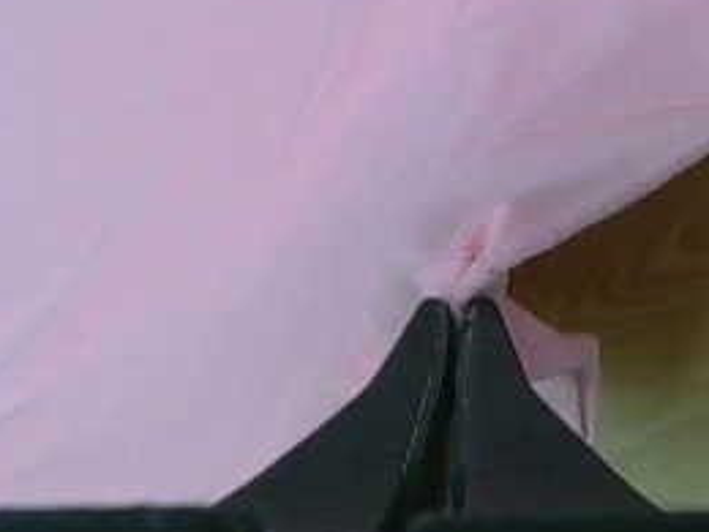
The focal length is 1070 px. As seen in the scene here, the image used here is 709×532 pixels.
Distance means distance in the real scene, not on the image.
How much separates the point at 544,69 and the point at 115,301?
0.198 metres

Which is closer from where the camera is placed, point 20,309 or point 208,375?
point 208,375

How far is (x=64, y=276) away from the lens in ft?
1.473

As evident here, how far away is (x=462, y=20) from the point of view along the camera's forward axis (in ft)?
1.141

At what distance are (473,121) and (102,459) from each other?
207 mm

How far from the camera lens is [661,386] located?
0.319 metres

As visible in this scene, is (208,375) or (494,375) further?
(208,375)

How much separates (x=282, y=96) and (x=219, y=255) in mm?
64

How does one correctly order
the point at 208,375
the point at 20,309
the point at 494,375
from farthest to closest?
the point at 20,309 > the point at 208,375 > the point at 494,375

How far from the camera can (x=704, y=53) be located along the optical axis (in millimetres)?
298

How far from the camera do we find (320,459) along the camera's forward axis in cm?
9.4

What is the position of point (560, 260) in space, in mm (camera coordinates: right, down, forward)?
(66, -2, 336)

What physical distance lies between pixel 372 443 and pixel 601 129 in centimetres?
23.6

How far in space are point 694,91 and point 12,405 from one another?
1.020 feet

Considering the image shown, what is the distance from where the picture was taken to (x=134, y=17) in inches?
16.64

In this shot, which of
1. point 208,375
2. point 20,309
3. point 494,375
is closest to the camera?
point 494,375

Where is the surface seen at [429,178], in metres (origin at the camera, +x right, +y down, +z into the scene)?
(0.026, -0.029, 0.357)

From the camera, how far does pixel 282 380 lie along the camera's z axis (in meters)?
0.394

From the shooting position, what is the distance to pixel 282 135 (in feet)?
1.274

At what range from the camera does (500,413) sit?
10.3 cm

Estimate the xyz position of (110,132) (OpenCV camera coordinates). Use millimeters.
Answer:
(-94, -53, 432)

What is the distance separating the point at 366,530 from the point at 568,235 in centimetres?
25.1
